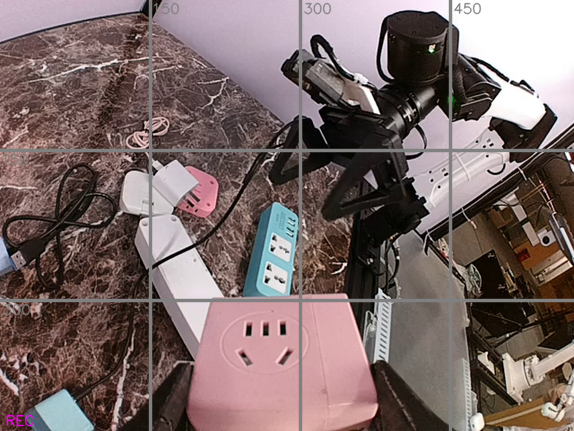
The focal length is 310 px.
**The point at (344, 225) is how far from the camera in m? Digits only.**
0.608

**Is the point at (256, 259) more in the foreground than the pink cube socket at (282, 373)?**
no

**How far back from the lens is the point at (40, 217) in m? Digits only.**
0.242

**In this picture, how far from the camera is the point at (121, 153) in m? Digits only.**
0.362

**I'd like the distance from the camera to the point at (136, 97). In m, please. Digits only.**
0.432

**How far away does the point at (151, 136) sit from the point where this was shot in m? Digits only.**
0.410

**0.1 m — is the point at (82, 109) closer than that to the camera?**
no

